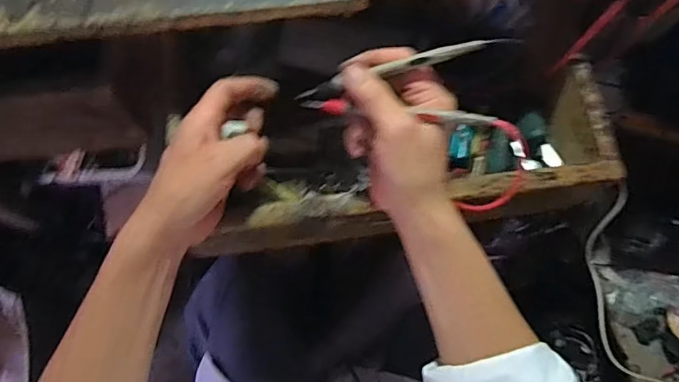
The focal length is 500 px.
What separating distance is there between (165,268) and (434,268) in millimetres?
209

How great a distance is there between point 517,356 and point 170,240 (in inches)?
10.85

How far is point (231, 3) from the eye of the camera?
1.276 ft

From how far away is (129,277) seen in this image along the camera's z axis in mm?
366

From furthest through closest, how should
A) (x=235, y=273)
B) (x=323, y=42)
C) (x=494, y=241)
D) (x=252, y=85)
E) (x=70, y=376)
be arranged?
1. (x=494, y=241)
2. (x=235, y=273)
3. (x=323, y=42)
4. (x=252, y=85)
5. (x=70, y=376)

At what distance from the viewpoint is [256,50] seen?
51.6 centimetres

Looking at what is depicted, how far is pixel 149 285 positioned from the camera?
1.240 feet

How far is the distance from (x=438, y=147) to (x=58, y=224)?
0.889 metres

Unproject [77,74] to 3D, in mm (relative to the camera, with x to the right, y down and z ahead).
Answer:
(-257, -114, 477)

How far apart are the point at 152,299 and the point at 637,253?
23.84 inches

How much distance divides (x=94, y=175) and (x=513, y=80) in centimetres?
70.7

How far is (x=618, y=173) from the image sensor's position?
0.452 metres

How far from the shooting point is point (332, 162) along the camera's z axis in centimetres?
54.9

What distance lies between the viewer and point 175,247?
0.385 metres

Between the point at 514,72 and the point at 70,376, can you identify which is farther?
the point at 514,72

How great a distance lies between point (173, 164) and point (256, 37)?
0.657 ft

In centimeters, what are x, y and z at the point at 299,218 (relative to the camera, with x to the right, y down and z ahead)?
(-3.5, 2.3, 42.7)

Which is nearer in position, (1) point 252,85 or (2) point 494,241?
(1) point 252,85

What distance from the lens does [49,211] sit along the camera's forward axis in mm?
972

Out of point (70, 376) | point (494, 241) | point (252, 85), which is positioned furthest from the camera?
point (494, 241)

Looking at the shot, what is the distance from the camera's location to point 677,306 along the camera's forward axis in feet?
2.229

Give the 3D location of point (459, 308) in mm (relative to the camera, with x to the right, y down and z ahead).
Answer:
(94, 92, 407)
